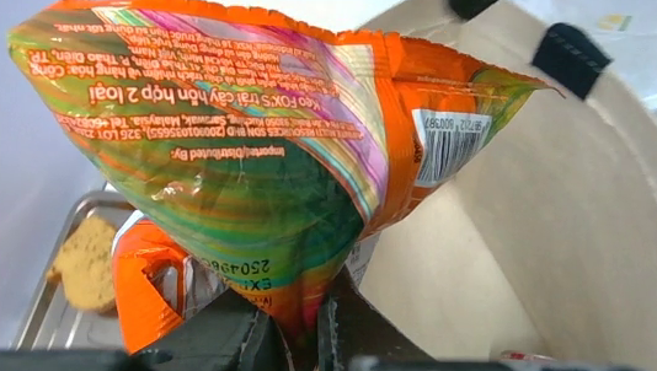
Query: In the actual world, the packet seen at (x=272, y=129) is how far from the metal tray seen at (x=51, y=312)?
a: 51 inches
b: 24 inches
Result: b: 24 inches
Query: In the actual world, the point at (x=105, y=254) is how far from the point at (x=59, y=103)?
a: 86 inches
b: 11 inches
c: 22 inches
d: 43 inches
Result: c: 22 inches
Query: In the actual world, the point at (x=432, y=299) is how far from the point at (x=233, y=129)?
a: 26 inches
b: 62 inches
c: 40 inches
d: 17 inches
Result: d: 17 inches
